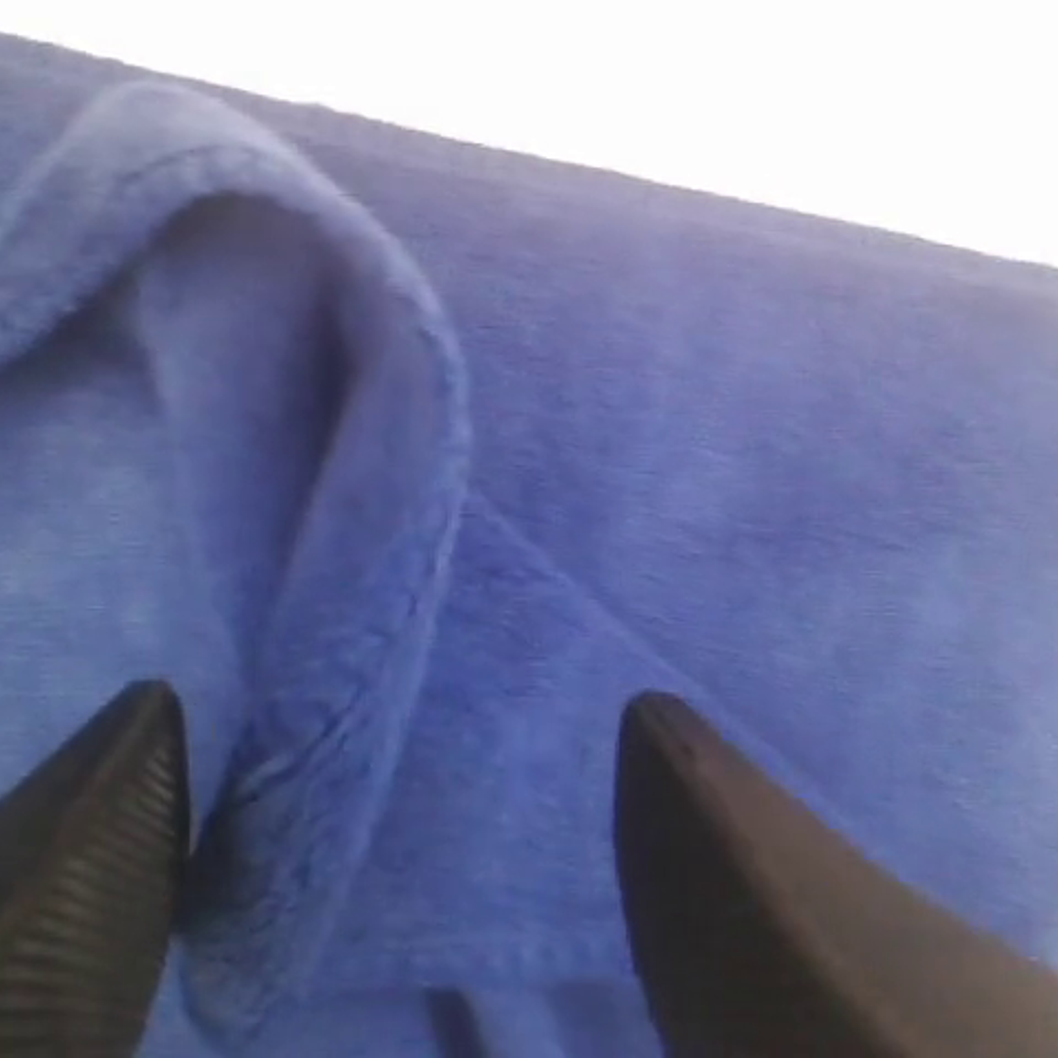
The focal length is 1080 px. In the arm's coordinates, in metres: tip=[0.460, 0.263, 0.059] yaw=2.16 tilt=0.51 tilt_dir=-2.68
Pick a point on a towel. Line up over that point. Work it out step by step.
Towel: at (89, 351)
Going straight down, the gripper lands at: (371, 738)
Error right in the picture ≈ -0.046 m
Error up in the picture ≈ 0.059 m
Picture right, in the arm's axes = (cos(yaw), sin(yaw)) = (cos(2.16), sin(2.16)) = (-0.556, 0.831)
Picture up, in the arm's axes = (-sin(yaw), cos(yaw)) = (-0.831, -0.556)
Move = error right × picture right + error up × picture up = -0.046 × (-0.556, 0.831) + 0.059 × (-0.831, -0.556) = (-0.023, -0.071) m
New position = tip + move = (0.460, 0.263) + (-0.023, -0.071) = (0.437, 0.192) m
Length of the move = √((-0.023)² + (-0.071)²) = 0.075 m
Lined up before moving (within 0.02 m)? 0.075 ≥ 0.02, so no
